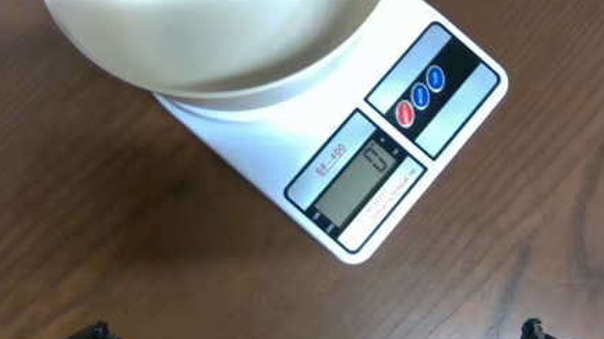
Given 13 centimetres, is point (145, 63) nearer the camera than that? no
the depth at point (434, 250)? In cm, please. Point (434, 250) sits about 26.5 centimetres away.
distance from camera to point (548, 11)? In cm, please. Point (548, 11) sits about 29.3 centimetres away.
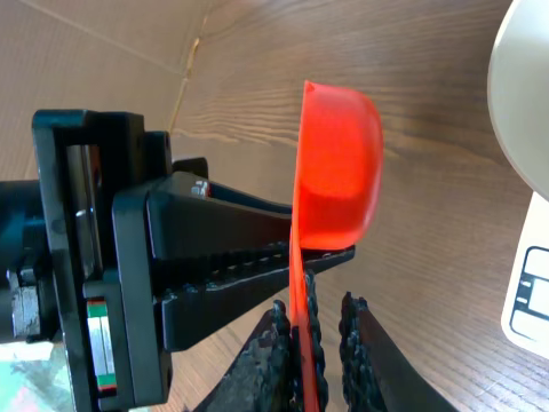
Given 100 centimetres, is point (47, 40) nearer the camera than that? yes
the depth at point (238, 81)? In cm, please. Point (238, 81) sits about 61.0 centimetres away.
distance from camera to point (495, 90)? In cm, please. Point (495, 90) sits about 17.0 centimetres away.
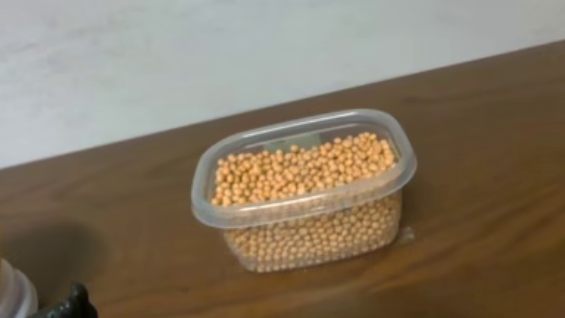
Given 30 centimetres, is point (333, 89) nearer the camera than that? no
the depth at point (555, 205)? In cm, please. Point (555, 205) sits about 34.9 centimetres away.
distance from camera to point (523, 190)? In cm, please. Point (523, 190) sits about 37.1 centimetres away.
